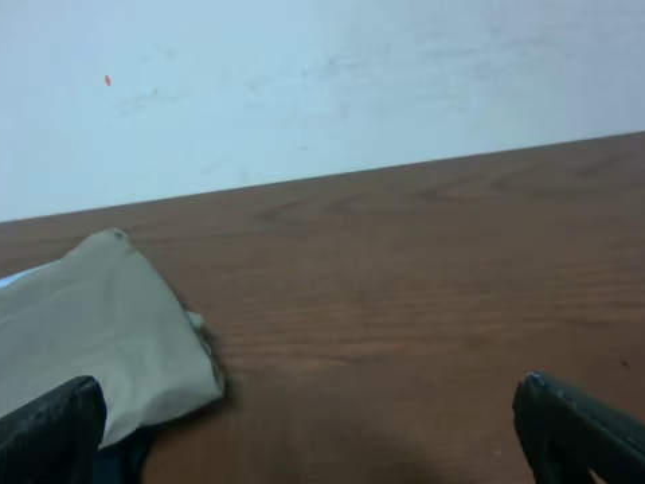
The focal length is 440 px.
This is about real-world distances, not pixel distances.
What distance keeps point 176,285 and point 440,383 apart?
0.263 meters

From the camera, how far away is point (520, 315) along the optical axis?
13.44 inches

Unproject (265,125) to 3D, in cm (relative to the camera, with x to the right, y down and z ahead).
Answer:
(-7.4, -15.1, 56.5)

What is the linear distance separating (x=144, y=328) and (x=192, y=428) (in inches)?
2.96

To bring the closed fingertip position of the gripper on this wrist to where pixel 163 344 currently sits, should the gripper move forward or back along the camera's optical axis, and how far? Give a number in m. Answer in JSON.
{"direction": "forward", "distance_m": 0.164}

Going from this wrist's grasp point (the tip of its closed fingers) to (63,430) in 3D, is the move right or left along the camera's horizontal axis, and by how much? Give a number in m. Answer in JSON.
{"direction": "left", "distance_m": 0.044}

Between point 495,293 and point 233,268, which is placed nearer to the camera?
point 495,293

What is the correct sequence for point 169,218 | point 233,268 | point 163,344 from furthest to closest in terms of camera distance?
point 169,218 > point 233,268 > point 163,344

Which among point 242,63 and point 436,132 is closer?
point 242,63

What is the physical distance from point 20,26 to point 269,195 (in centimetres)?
34.6

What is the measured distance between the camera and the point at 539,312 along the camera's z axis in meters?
0.342

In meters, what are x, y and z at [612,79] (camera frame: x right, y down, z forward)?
(0.376, -0.210, 0.571)

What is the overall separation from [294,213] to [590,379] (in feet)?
1.123

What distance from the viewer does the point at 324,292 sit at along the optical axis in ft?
1.285

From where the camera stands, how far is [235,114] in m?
0.555

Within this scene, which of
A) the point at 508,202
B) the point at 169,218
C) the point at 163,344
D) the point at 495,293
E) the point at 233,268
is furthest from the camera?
the point at 169,218

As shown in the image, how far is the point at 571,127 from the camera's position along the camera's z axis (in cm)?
60.1

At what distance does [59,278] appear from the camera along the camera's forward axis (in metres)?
0.367

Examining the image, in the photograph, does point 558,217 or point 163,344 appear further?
point 558,217

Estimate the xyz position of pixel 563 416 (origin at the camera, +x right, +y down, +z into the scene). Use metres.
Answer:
(0.043, 0.031, 0.079)

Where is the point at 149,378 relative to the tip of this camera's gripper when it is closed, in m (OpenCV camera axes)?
(-0.094, 0.043, 0.146)

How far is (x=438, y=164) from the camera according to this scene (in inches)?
23.57

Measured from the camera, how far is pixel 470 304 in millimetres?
358

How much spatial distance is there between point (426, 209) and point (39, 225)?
0.514 metres

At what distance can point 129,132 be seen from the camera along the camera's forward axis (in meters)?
0.556

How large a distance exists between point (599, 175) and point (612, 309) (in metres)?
0.251

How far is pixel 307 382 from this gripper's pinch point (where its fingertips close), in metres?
0.222
